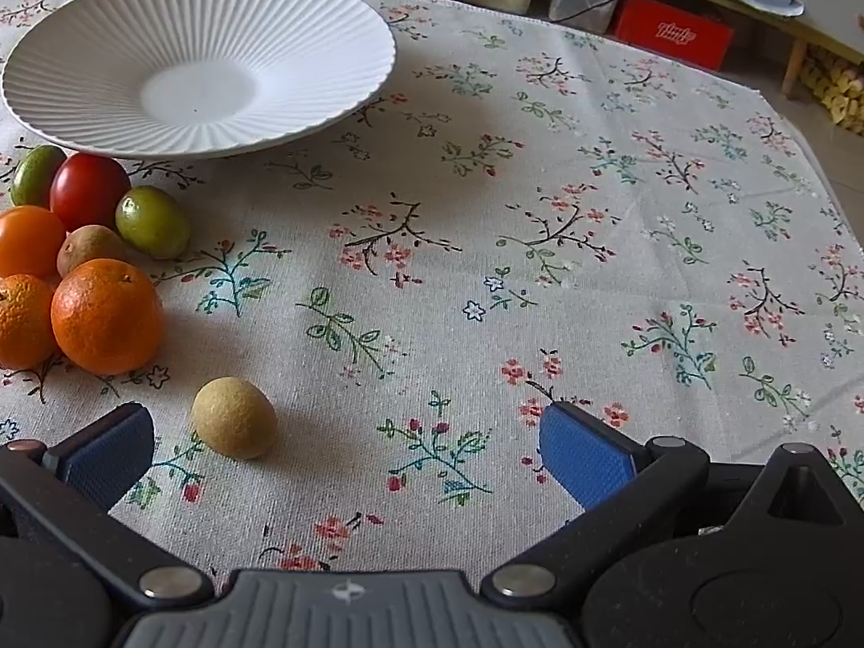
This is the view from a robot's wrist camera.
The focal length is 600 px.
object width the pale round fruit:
2.8 centimetres
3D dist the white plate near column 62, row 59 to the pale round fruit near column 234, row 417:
23.3 centimetres
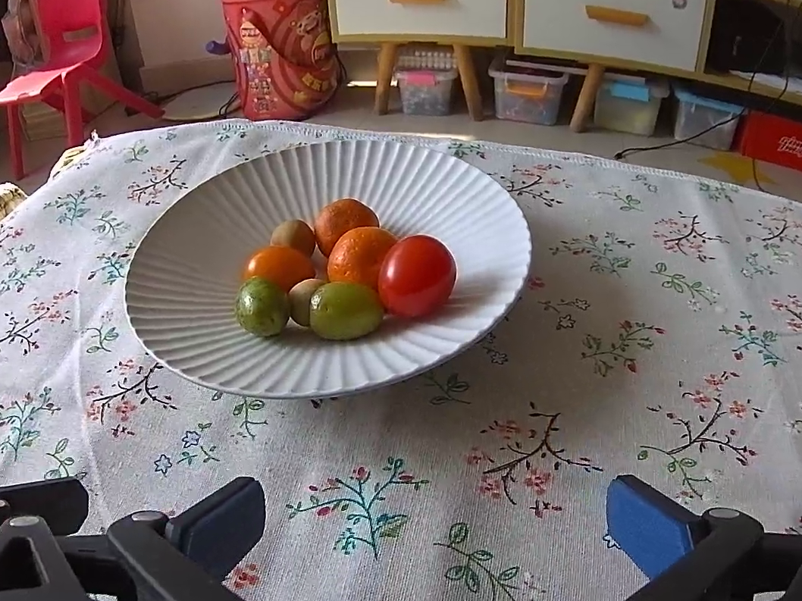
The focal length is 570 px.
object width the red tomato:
3.3 centimetres
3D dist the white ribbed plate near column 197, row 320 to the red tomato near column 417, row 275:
10.9 centimetres
